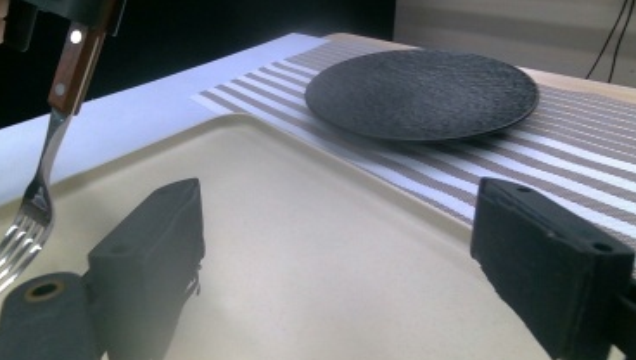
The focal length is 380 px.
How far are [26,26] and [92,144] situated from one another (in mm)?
168

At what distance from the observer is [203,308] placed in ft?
0.649

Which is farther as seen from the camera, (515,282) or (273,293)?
(273,293)

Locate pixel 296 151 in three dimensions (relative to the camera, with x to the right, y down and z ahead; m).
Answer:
(-0.018, -0.024, 0.313)

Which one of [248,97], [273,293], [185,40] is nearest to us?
[273,293]

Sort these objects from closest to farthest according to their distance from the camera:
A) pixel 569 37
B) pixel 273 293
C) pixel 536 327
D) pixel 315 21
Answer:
1. pixel 536 327
2. pixel 273 293
3. pixel 315 21
4. pixel 569 37

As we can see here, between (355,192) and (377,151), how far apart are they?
6.0 centimetres

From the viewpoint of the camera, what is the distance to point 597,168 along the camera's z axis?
0.269 m

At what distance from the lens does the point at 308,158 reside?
0.303m

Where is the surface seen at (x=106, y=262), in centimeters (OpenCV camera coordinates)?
(-3.6, 1.4, 6.3)

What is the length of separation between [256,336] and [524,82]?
31.3cm

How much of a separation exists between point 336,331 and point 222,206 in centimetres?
12.6

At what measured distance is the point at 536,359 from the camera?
6.45 inches

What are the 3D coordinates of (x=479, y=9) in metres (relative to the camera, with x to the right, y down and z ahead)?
(0.583, -0.617, 1.369)

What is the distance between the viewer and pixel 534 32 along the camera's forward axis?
4.244ft

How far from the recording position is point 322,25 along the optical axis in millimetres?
1074

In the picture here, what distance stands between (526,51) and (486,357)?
1447 mm

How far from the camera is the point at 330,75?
0.405 metres

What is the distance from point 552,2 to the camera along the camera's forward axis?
4.026ft

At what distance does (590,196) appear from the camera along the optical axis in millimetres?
246

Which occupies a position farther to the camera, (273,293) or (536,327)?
(273,293)

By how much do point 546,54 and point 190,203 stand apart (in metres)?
1.527

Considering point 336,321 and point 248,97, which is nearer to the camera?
point 336,321
